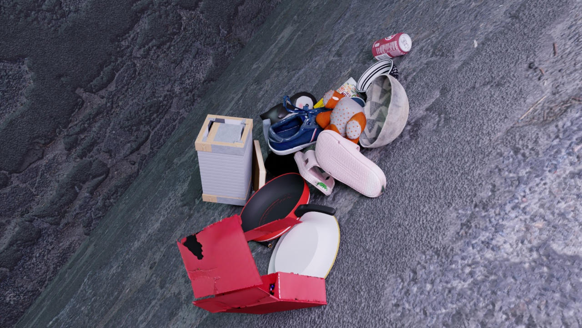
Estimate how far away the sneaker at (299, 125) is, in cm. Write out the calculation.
Edge pixels: (269, 147), (331, 109)
Physical size across the view ≈ 19.8 cm
Apparent size = √((331 − 269)² + (147 − 109)²) = 73 px
Focal length ≈ 420 px
Distance from the camera = focal length × physical size ÷ apparent size = 420 × 19.8 ÷ 73 = 113.9 cm
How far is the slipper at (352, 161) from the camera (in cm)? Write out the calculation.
Edge pixels: (315, 144), (386, 185)
Physical size across the view ≈ 18.6 cm
Apparent size = √((386 − 315)² + (185 − 144)²) = 82 px
Distance from the camera = focal length × physical size ÷ apparent size = 420 × 18.6 ÷ 82 = 95.3 cm
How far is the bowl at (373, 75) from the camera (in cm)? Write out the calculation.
Edge pixels: (355, 88), (396, 65)
Physical size across the view ≈ 12.7 cm
Apparent size = √((396 − 355)² + (88 − 65)²) = 47 px
Distance from the camera = focal length × physical size ÷ apparent size = 420 × 12.7 ÷ 47 = 113.5 cm
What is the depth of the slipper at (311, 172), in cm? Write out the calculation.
Edge pixels: (299, 151), (329, 195)
Physical size across the view ≈ 13.9 cm
Apparent size = √((329 − 299)² + (195 − 151)²) = 53 px
Distance from the camera = focal length × physical size ÷ apparent size = 420 × 13.9 ÷ 53 = 110.2 cm
